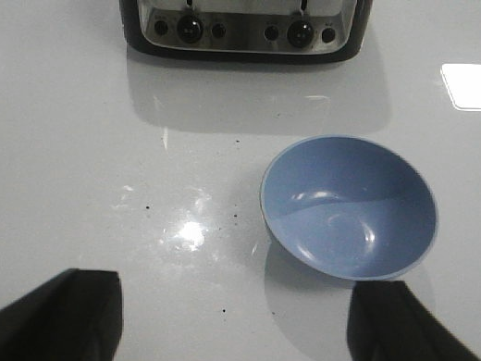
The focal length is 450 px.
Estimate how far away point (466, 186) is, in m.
0.430
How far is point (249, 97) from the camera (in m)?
0.487
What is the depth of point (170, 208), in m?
0.400
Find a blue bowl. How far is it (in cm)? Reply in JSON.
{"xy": [346, 205], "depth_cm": 40.2}
